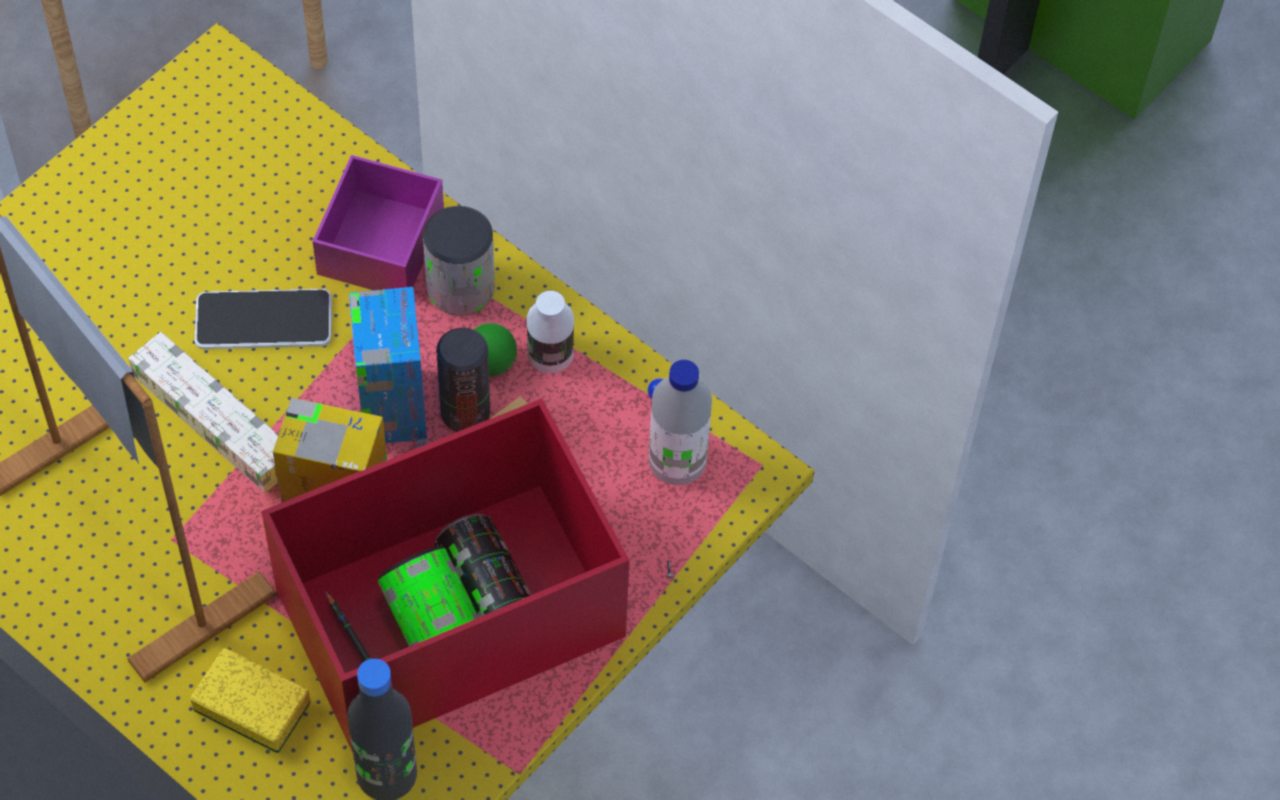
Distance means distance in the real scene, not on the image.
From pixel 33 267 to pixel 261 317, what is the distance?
1.736ft

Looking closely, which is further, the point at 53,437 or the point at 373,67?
the point at 373,67

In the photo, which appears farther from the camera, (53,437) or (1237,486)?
(1237,486)

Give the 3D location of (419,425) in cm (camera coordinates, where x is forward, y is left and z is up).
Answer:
(292.2, 23.0, -2.7)

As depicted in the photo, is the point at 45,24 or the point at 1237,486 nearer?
the point at 1237,486

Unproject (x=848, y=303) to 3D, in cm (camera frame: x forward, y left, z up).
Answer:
(333.7, -24.9, 11.5)

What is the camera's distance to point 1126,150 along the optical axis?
4.294 metres

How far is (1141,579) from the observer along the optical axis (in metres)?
3.918

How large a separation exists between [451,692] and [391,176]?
620mm

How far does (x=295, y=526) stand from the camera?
9.031 ft

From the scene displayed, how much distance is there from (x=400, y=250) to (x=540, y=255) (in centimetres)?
77.8

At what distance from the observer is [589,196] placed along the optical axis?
3.613m

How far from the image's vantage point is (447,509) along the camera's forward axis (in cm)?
287.0

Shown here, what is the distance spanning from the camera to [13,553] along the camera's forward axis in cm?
286.9

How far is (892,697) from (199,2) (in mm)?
1571

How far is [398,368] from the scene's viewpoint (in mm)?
2819

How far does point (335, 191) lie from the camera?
119.24 inches
